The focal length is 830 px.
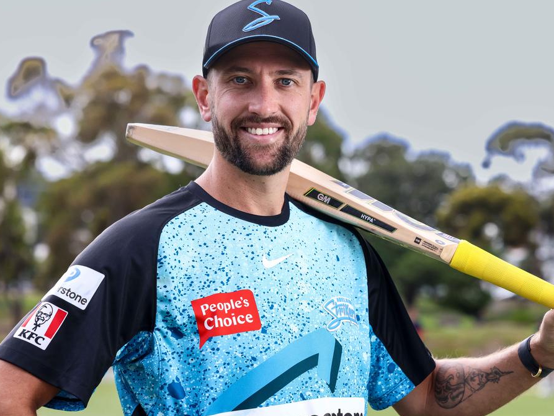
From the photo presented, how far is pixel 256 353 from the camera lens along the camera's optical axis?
2170 mm

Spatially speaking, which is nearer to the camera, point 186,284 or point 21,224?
point 186,284

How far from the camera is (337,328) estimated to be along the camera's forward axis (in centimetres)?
233

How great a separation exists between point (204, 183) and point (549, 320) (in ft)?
3.59

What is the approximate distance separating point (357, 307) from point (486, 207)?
96.9 ft

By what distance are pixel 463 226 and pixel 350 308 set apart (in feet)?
96.3

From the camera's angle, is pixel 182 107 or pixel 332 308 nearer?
pixel 332 308

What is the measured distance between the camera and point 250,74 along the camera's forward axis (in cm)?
226

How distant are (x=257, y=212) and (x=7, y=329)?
95.4ft

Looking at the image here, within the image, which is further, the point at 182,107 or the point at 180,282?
the point at 182,107

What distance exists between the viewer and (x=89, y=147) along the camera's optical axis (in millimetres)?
29046

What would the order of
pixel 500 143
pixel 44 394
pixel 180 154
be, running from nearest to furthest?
pixel 44 394
pixel 180 154
pixel 500 143

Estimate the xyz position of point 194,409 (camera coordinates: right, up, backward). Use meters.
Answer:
(-0.21, -0.51, -2.10)

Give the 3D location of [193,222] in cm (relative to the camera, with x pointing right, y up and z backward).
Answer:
(-23, -4, -226)

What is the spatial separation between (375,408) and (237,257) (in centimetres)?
79

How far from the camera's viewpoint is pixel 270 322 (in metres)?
2.22

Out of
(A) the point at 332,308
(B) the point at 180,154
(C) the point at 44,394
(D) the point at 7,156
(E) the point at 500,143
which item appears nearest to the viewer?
(C) the point at 44,394

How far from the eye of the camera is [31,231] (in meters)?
36.5

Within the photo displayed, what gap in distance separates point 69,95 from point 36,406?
2800cm

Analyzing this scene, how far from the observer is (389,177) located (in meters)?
32.8

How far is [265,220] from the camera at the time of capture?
2.37 metres

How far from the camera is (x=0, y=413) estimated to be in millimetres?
1855

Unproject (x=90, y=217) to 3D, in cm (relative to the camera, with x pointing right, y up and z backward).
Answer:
(-628, -32, -2787)
